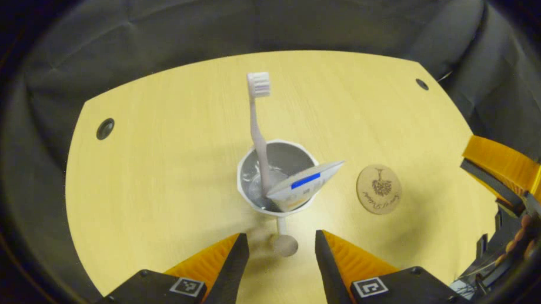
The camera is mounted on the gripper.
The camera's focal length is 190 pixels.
measured depth of the round wooden coaster seen at (379, 188)	28 cm.
depth to the pale wooden desktop seen at (166, 175)	27 cm.
camera-to-pixel (327, 217) distance	25 cm.
pixel (231, 18) distance from lens	29 cm.
pixel (319, 72) vs pixel (393, 150) closest	Pixel (393, 150).
